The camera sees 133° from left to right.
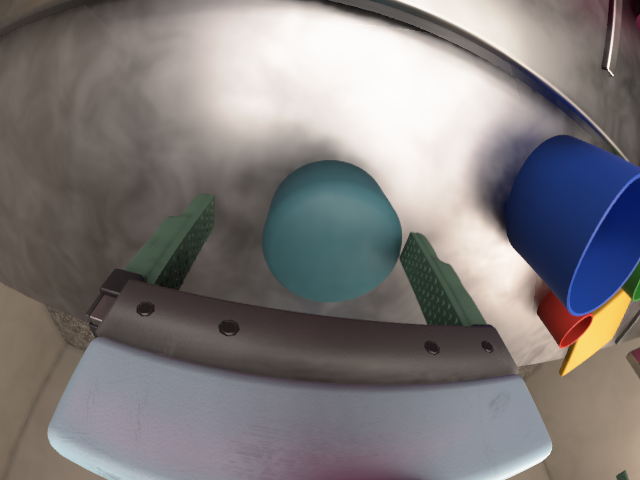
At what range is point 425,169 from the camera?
0.599ft

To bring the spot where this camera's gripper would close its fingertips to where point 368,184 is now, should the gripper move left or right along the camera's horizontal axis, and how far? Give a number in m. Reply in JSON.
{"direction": "right", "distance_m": 0.031}

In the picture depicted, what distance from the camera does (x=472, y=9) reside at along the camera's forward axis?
0.324 ft

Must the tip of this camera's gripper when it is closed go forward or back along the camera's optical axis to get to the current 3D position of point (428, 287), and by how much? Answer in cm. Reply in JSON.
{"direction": "back", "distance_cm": 2.8}

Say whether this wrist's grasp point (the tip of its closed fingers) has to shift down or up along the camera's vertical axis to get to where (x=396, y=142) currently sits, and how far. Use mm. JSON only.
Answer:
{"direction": "up", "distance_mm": 59}

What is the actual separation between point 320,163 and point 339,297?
0.283ft

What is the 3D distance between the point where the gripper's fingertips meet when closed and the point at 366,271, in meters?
0.040

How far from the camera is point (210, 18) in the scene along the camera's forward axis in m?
0.123

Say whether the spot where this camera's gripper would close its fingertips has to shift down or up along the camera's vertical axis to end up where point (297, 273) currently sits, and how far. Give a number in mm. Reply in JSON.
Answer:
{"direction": "down", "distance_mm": 26}

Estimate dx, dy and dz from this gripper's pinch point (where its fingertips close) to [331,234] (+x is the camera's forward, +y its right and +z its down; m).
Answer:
(-0.008, 0.010, 0.003)

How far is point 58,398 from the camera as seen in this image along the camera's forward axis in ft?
3.953

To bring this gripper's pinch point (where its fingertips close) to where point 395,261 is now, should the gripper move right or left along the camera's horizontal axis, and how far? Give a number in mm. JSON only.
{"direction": "right", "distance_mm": 50}

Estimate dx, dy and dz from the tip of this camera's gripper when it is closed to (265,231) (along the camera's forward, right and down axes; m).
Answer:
(0.002, -0.027, 0.002)

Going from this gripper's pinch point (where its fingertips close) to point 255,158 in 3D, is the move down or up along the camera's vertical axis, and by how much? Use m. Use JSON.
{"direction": "up", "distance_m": 0.048}

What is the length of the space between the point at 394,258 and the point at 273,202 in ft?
0.262

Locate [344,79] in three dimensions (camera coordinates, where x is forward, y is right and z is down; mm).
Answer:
(150, 15, -99)

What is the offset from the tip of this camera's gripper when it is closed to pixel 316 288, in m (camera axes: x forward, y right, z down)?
(0.013, 0.002, 0.036)

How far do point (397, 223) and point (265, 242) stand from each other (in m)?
0.076

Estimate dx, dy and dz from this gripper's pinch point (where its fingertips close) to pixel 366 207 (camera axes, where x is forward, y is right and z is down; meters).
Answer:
(-0.011, 0.028, -0.011)

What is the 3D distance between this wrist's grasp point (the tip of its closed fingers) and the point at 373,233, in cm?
3.3
